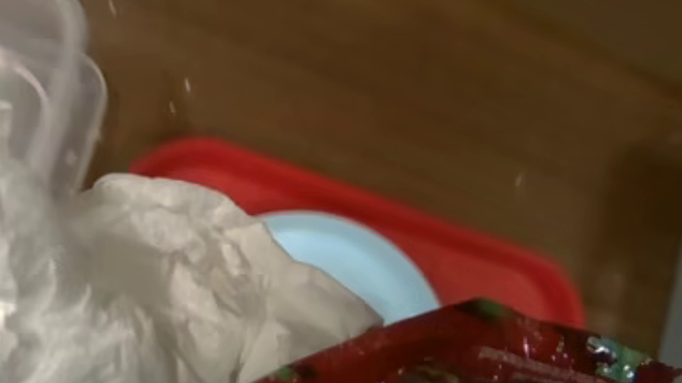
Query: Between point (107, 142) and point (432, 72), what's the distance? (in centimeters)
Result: 20.1 cm
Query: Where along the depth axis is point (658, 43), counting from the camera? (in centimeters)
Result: 40.8 cm
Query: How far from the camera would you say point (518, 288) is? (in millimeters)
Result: 388 mm
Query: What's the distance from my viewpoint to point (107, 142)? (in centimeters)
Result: 31.8 cm
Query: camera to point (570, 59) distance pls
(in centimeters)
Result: 41.4 cm
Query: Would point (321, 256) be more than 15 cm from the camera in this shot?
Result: yes
